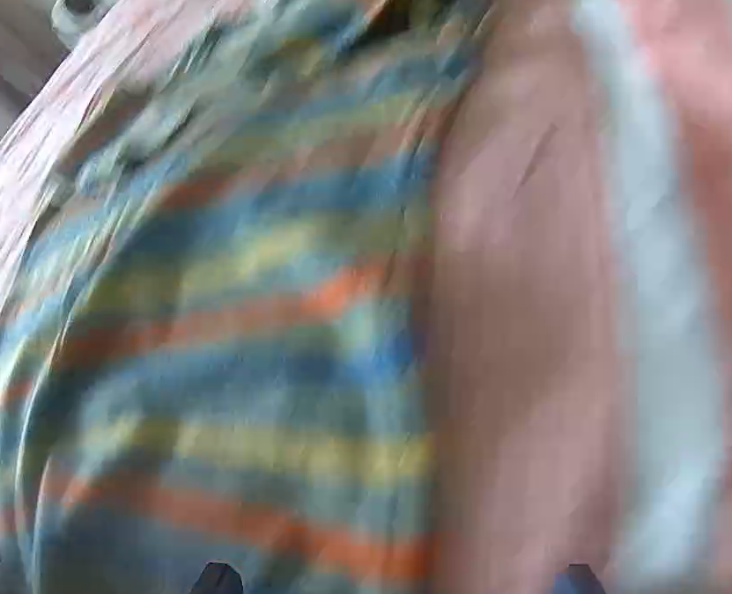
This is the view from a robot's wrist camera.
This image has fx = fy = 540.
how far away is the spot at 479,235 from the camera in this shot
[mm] Its depth is about 171 mm.
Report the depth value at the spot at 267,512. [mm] About 149 mm from the camera.
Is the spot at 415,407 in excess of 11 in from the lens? No.
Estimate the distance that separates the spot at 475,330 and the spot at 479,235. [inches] Around 1.3 in.
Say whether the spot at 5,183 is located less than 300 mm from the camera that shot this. No.
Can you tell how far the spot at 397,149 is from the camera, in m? Somewhere near 0.207 m.
